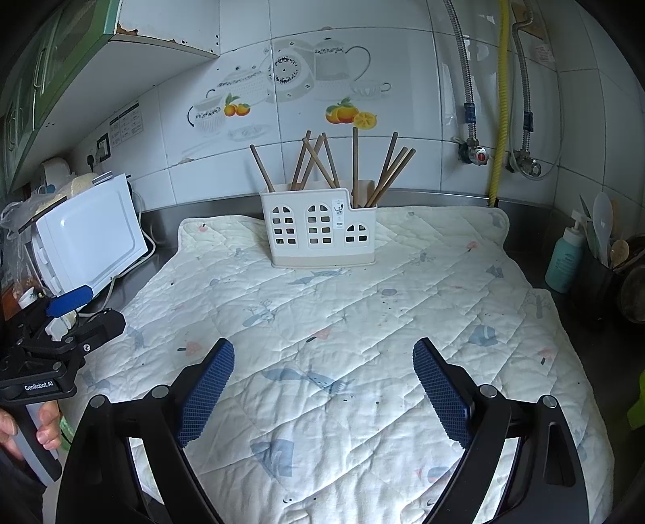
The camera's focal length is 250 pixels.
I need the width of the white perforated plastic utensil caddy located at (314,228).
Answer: 18.6 cm
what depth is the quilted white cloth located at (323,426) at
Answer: 20.1 cm
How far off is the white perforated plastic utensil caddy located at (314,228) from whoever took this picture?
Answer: 40.9 cm
